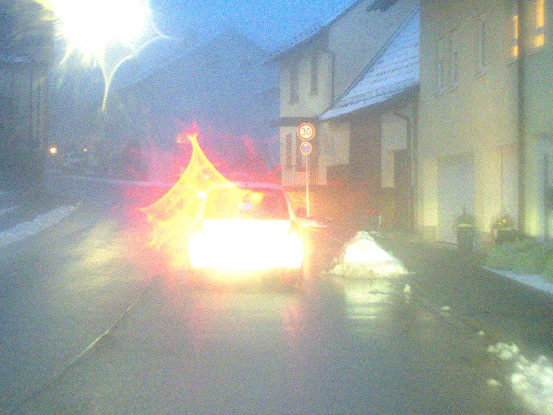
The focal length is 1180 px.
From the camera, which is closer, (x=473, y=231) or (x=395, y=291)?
(x=395, y=291)

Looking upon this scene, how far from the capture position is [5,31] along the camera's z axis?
5013cm

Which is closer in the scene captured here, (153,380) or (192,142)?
(153,380)

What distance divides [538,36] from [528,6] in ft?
4.27

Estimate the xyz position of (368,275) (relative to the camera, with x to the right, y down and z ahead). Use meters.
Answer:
(1.38, 1.01, 17.70)

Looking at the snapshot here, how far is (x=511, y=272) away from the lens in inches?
692

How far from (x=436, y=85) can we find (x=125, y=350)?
66.1 feet

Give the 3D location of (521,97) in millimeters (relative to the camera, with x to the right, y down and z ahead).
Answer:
(4573, -2042, 22051)

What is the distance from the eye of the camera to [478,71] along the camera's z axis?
82.7ft

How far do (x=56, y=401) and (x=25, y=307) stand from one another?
5.88m

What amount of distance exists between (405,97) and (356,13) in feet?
36.1

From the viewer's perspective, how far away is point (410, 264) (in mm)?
18096

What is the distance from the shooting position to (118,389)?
845 centimetres

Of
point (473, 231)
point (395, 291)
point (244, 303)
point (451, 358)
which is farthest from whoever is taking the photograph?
point (473, 231)

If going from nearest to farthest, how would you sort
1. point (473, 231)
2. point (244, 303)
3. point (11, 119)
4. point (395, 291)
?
point (244, 303) < point (395, 291) < point (473, 231) < point (11, 119)

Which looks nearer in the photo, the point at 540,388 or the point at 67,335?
the point at 540,388

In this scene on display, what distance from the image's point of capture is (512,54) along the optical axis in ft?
74.0

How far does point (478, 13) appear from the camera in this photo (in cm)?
2525

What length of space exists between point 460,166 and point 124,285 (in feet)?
46.9

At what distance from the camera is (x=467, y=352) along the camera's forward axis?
10285mm

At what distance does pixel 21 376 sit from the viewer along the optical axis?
9.16 meters

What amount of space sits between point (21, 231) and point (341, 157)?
16.8 m

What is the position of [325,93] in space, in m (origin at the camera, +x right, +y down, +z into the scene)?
(1.76, -4.04, 42.36)
